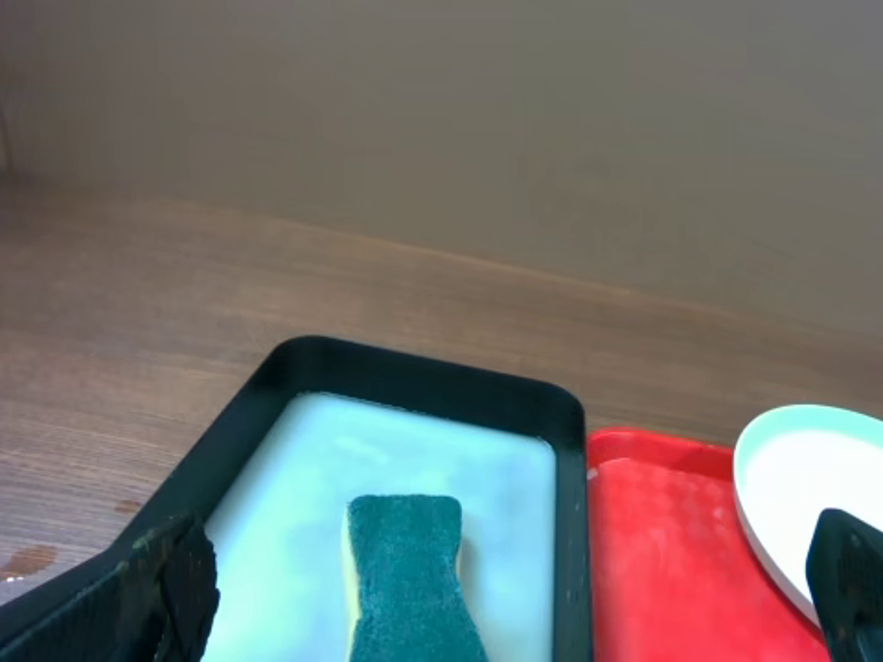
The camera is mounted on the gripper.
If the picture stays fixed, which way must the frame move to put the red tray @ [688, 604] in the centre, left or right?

Right

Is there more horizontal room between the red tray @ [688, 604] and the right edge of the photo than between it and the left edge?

No

